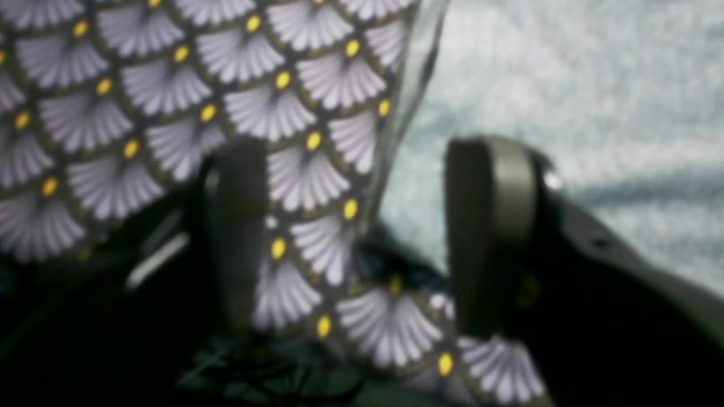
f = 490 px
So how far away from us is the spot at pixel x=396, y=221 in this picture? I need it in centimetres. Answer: 15.8
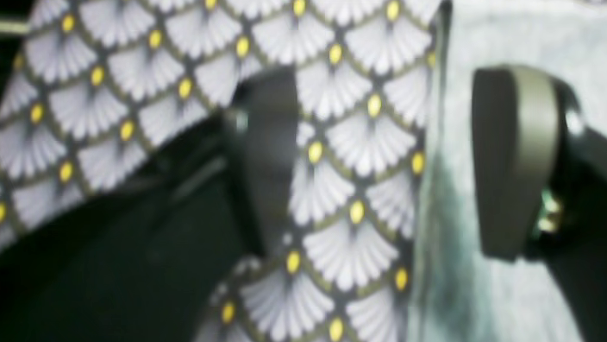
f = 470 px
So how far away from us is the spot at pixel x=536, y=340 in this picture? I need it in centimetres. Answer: 14.7
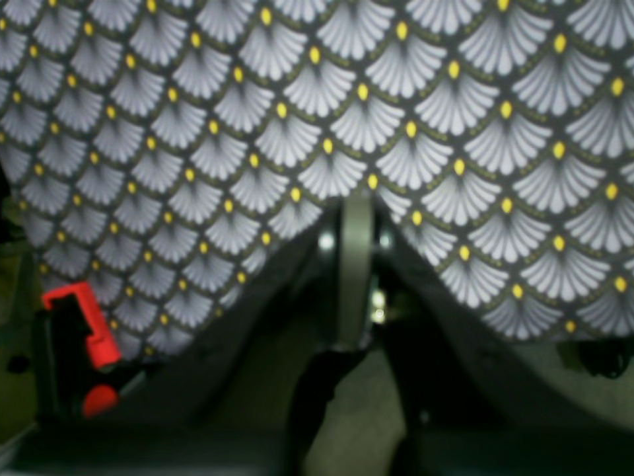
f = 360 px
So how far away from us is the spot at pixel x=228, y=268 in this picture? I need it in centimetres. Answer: 20.4
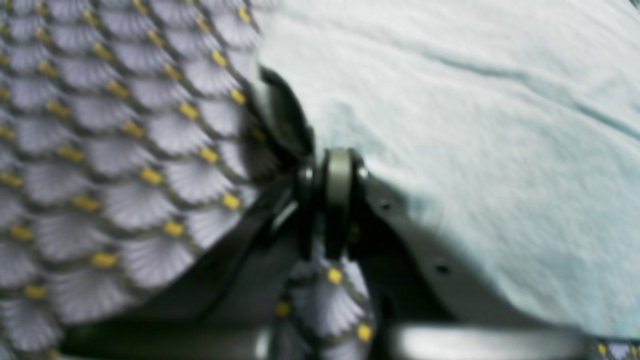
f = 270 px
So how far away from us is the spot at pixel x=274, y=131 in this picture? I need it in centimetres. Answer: 15.3
